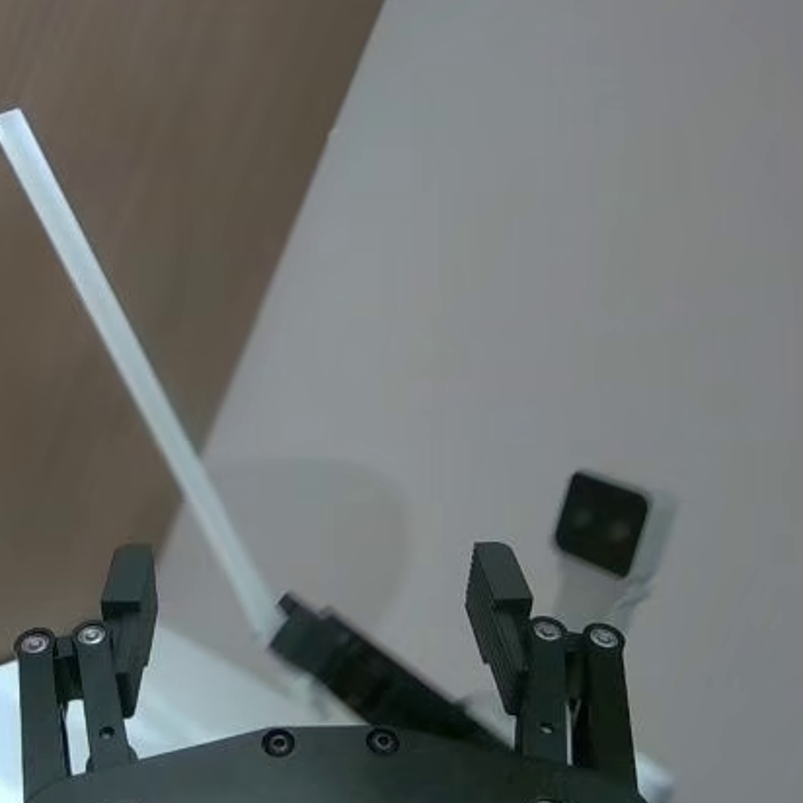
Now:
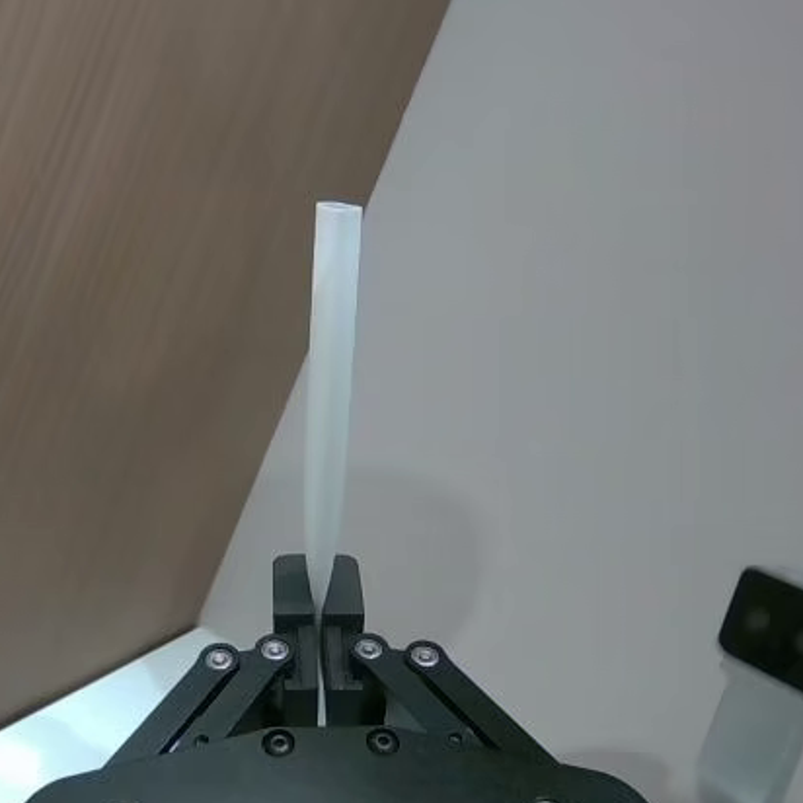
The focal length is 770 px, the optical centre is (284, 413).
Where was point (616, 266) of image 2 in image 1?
[522, 261]
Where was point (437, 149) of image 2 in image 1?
[359, 157]
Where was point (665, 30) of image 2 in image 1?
[560, 48]
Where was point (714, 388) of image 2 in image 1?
[611, 373]
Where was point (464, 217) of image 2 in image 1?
[384, 219]
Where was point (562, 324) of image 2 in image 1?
[474, 317]
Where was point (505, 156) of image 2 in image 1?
[421, 163]
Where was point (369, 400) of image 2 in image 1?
[298, 392]
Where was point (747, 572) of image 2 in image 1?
[576, 476]
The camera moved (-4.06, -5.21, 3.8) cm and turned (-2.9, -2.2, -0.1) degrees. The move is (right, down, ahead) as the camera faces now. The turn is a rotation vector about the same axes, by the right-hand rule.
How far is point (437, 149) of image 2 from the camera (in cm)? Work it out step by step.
Match in image 1: (359, 157)
Lens distortion: small
With the camera's turn undone = (359, 157) rotated by (2.9, 2.2, 0.1) degrees = (391, 112)
Disparity in x = 391 - 437 = -46 px
Pixels from centre = 391 - 284 = 107 px
Depth = (focal length * move right - pixels from centre * move ahead) / disparity = (770 * (-4.06) - 107 * 3.8) / (-46) = (-3126.2 - 406.6) / (-46) = -3532.8 / (-46) = 76.8 cm
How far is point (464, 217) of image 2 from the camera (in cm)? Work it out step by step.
Match in image 1: (384, 219)
Lens distortion: small
With the camera's turn undone = (384, 219) rotated by (2.9, 2.2, 0.1) degrees = (416, 176)
Disparity in x = 416 - 464 = -48 px
Pixels from centre = 416 - 284 = 132 px
Depth = (focal length * move right - pixels from centre * move ahead) / disparity = (770 * (-4.06) - 132 * 3.8) / (-48) = (-3126.2 - 501.6) / (-48) = -3627.8 / (-48) = 75.6 cm
